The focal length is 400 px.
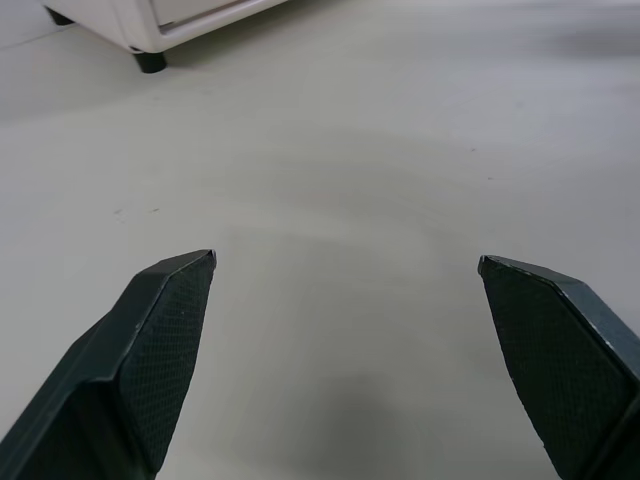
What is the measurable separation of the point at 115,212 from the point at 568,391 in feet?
0.602

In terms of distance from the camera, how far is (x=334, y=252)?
155mm

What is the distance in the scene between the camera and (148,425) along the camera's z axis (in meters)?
0.063

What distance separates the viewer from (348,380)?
117 millimetres

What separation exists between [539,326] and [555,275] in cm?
1.1

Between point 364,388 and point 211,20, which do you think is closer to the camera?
point 364,388

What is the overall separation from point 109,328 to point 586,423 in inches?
3.08

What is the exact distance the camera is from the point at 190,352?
8.1 cm

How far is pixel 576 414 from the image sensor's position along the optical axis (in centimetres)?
6.5

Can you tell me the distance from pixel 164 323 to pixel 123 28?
0.253m

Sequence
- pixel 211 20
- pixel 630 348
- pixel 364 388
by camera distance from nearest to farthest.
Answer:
pixel 630 348 → pixel 364 388 → pixel 211 20

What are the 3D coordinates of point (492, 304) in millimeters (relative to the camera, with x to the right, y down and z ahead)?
(41, 15, 93)

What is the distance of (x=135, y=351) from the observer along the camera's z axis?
0.060m

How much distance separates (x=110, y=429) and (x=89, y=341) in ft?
0.045

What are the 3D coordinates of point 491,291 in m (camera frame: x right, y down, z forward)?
(0.041, 0.012, 0.094)

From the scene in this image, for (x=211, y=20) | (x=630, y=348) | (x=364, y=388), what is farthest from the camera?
(x=211, y=20)

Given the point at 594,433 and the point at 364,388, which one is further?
the point at 364,388

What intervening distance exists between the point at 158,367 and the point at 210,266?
3.4 cm

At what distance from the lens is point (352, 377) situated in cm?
11.7

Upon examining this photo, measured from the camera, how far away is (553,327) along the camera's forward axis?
71 mm

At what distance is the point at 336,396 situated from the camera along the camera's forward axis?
0.113 metres

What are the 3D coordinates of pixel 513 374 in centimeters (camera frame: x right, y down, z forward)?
(4.1, 2.8, 8.2)
